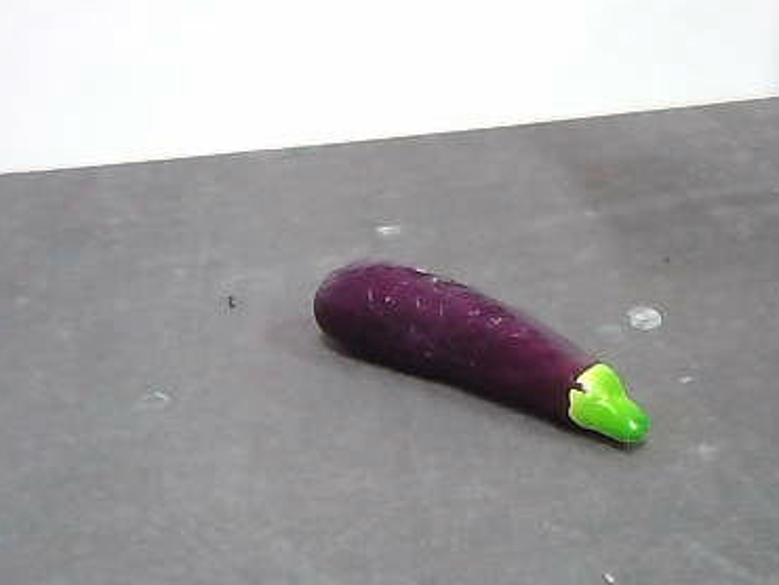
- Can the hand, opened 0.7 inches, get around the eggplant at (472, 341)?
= no
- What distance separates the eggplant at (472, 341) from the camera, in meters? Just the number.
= 0.388
